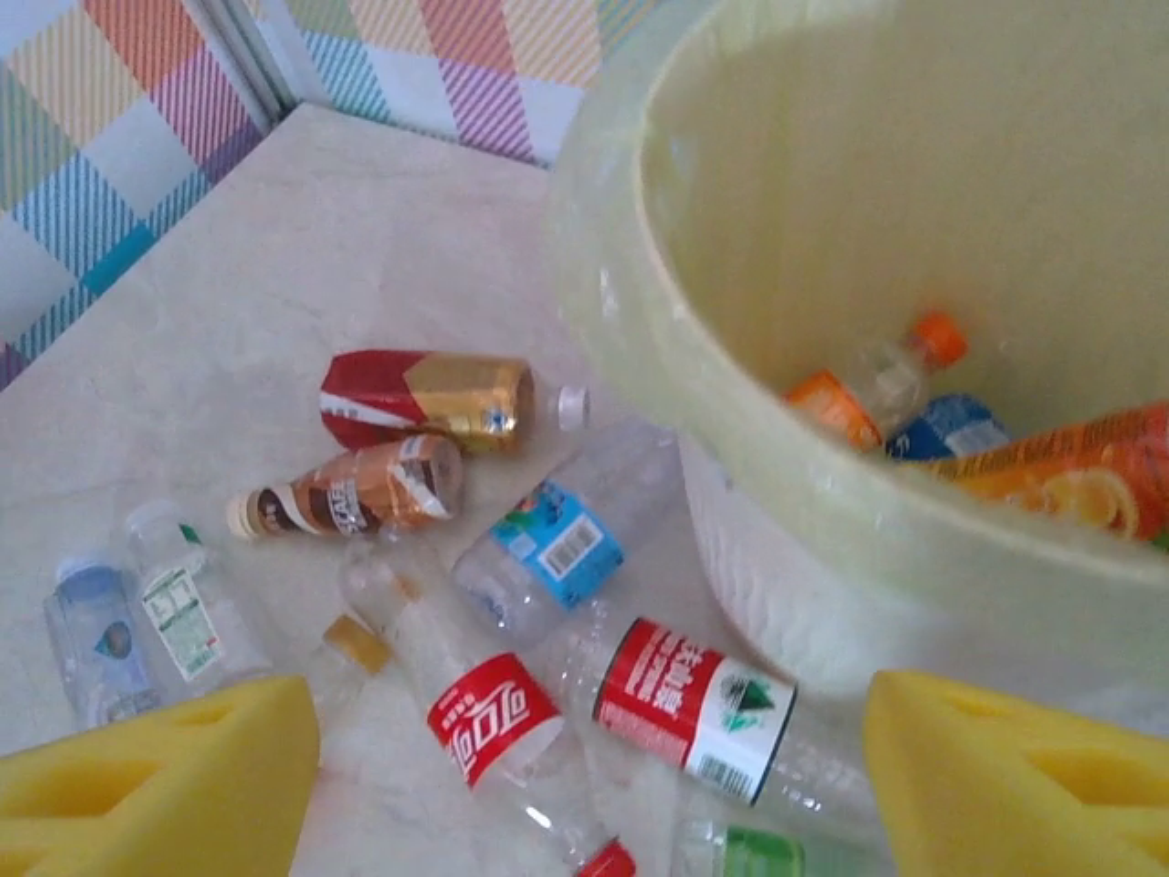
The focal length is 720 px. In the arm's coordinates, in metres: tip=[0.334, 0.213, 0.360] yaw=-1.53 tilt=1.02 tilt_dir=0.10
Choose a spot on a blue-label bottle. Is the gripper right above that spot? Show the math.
Blue-label bottle: at (554, 545)
Going straight down, the gripper lands at: (654, 847)
Error right in the picture ≈ -0.045 m
Error up in the picture ≈ 0.147 m
Picture right, in the arm's axes = (cos(yaw), sin(yaw)) = (cos(-1.53), sin(-1.53)) = (0.041, -0.999)
Picture up, in the arm's axes = (-sin(yaw), cos(yaw)) = (0.999, 0.041)
Move = error right × picture right + error up × picture up = -0.045 × (0.041, -0.999) + 0.147 × (0.999, 0.041) = (0.145, 0.051) m
Target = tip + move = (0.334, 0.213) + (0.145, 0.051) = (0.479, 0.264) m
Length of the move = √(0.145² + 0.051²) = 0.154 m
Lined up (within 0.02 m)? 0.154 ≥ 0.02, so no
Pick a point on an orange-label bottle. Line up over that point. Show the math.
Orange-label bottle: at (1080, 466)
Going straight down, the gripper lands at: (654, 847)
Error right in the picture ≈ 0.187 m
Error up in the picture ≈ 0.127 m
Picture right, in the arm's axes = (cos(yaw), sin(yaw)) = (cos(-1.53), sin(-1.53)) = (0.041, -0.999)
Picture up, in the arm's axes = (-sin(yaw), cos(yaw)) = (0.999, 0.041)
Move = error right × picture right + error up × picture up = 0.187 × (0.041, -0.999) + 0.127 × (0.999, 0.041) = (0.135, -0.182) m
Target = tip + move = (0.334, 0.213) + (0.135, -0.182) = (0.469, 0.031) m
Length of the move = √(0.135² + (-0.182)²) = 0.227 m
Lined up already (within 0.02 m)? 0.227 ≥ 0.02, so no
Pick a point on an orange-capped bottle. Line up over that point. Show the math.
Orange-capped bottle: at (877, 386)
Going straight down, the gripper lands at: (654, 847)
Error right in the picture ≈ 0.150 m
Error up in the picture ≈ 0.235 m
Picture right, in the arm's axes = (cos(yaw), sin(yaw)) = (cos(-1.53), sin(-1.53)) = (0.041, -0.999)
Picture up, in the arm's axes = (-sin(yaw), cos(yaw)) = (0.999, 0.041)
Move = error right × picture right + error up × picture up = 0.150 × (0.041, -0.999) + 0.235 × (0.999, 0.041) = (0.241, -0.140) m
Target = tip + move = (0.334, 0.213) + (0.241, -0.140) = (0.575, 0.073) m
Length of the move = √(0.241² + (-0.140)²) = 0.279 m
Lined up already (within 0.02 m)? 0.279 ≥ 0.02, so no
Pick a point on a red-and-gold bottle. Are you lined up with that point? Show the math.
Red-and-gold bottle: at (430, 399)
Going straight down, the gripper lands at: (654, 847)
Error right in the picture ≈ -0.131 m
Error up in the picture ≈ 0.258 m
Picture right, in the arm's axes = (cos(yaw), sin(yaw)) = (cos(-1.53), sin(-1.53)) = (0.041, -0.999)
Picture up, in the arm's axes = (-sin(yaw), cos(yaw)) = (0.999, 0.041)
Move = error right × picture right + error up × picture up = -0.131 × (0.041, -0.999) + 0.258 × (0.999, 0.041) = (0.252, 0.141) m
Target = tip + move = (0.334, 0.213) + (0.252, 0.141) = (0.586, 0.354) m
Length of the move = √(0.252² + 0.141²) = 0.289 m
Lined up (within 0.02 m)? 0.289 ≥ 0.02, so no
